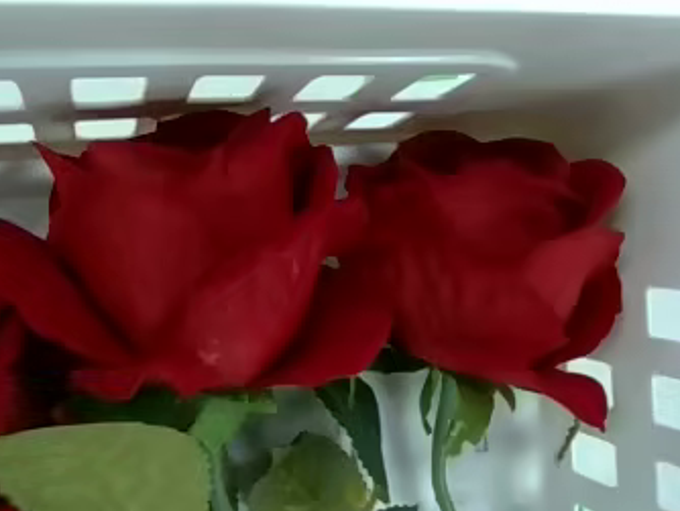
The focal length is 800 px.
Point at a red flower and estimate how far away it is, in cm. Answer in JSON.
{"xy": [522, 265], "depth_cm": 18.5}
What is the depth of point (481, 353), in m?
0.191
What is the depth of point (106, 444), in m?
0.160
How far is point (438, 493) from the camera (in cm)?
25.7
